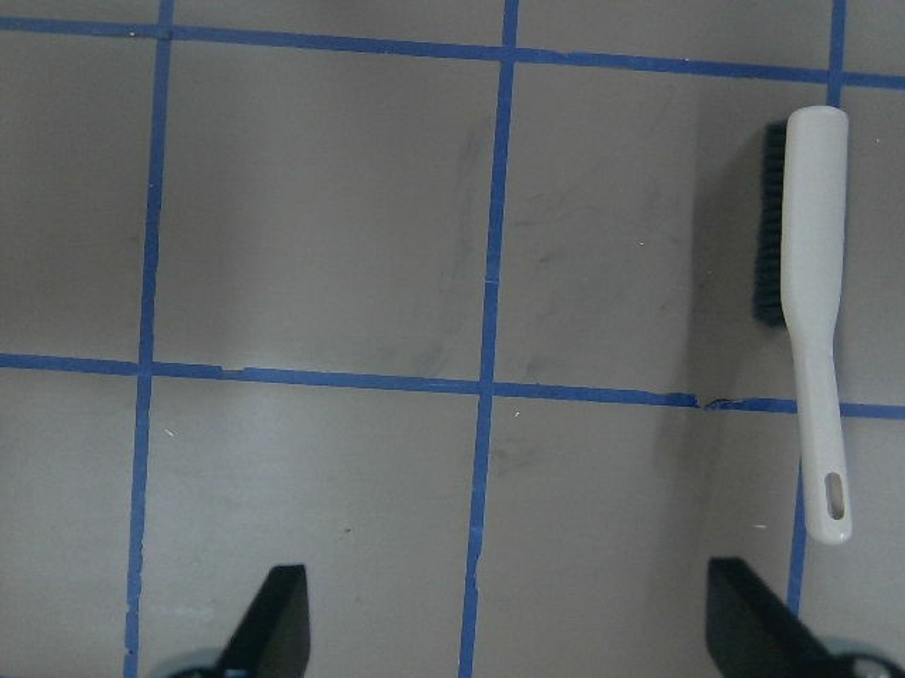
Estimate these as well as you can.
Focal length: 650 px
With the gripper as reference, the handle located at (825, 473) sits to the right.
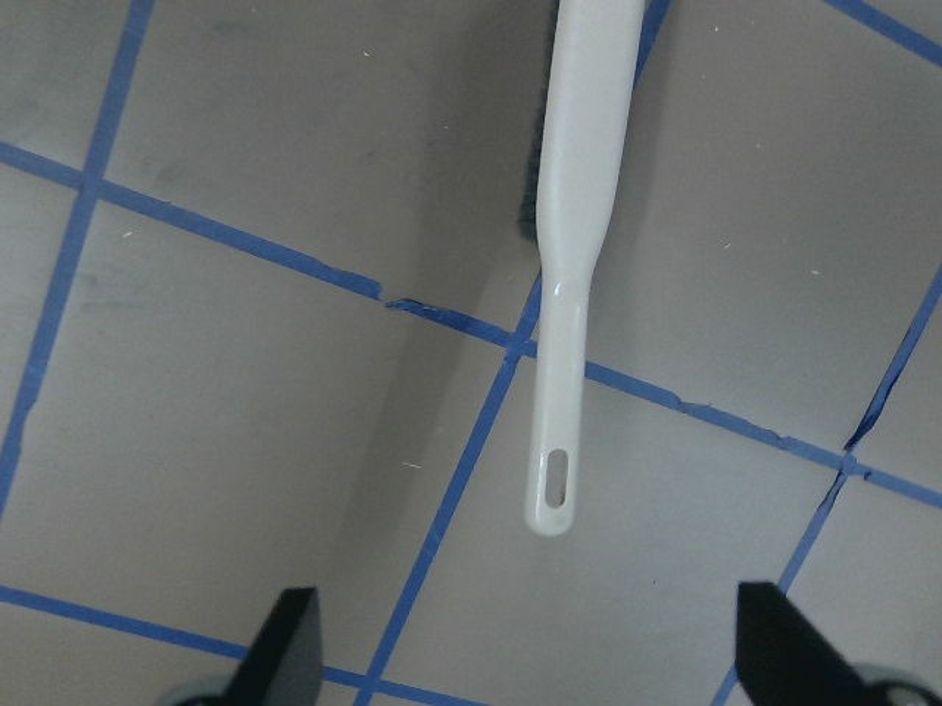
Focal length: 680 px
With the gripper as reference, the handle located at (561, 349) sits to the right.
